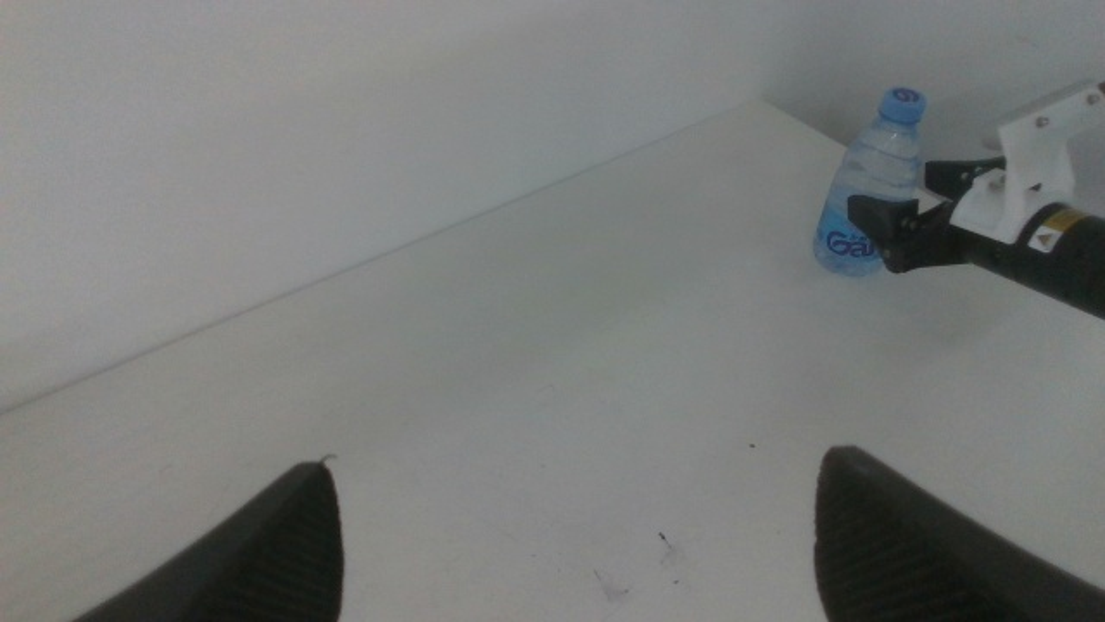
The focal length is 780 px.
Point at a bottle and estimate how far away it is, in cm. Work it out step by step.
Location: (881, 165)
Endpoints: (836, 272), (915, 92)
Size in pixels = √((915 - 836)² + (272 - 92)²) = 197 px
Physical size ≈ 16.5 cm
Distance = focal length × physical size / size in pixels = 780 × 16.5 / 197 = 65.3 cm
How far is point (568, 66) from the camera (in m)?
0.714
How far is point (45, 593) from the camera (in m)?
0.486
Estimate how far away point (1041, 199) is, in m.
0.510
